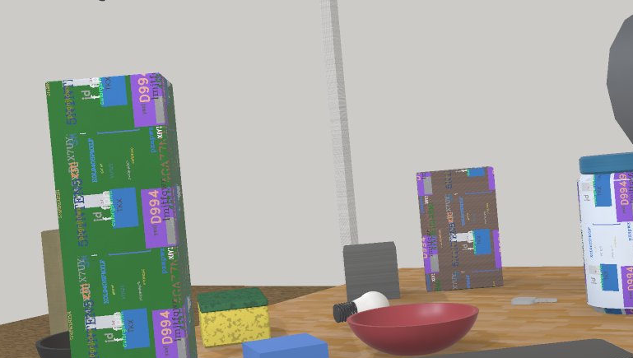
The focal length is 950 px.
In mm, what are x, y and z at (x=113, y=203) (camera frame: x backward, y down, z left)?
(-546, 14, 117)

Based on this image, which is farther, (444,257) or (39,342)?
(444,257)

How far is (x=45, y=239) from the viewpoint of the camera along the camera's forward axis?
287.2 cm

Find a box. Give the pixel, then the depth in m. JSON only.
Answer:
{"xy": [459, 229], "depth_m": 0.991}

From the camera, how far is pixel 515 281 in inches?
39.91

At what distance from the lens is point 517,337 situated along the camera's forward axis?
723 mm

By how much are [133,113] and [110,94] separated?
0.056ft

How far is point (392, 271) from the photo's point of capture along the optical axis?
968 mm

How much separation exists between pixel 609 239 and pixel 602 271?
0.028 meters

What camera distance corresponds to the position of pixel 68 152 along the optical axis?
0.544 meters

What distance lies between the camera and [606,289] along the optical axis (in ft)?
2.546

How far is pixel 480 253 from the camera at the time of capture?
3.247ft

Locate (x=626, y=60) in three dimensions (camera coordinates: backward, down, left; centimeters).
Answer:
(-54.8, -6.9, -17.9)

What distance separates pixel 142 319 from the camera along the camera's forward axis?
0.547 meters

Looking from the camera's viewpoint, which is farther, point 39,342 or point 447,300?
point 447,300

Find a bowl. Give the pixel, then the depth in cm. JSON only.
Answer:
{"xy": [413, 334], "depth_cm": 66.4}

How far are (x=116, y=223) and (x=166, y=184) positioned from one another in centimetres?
3.6

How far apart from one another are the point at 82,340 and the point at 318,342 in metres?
0.136

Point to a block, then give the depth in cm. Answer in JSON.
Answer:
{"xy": [371, 270], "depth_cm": 96.9}
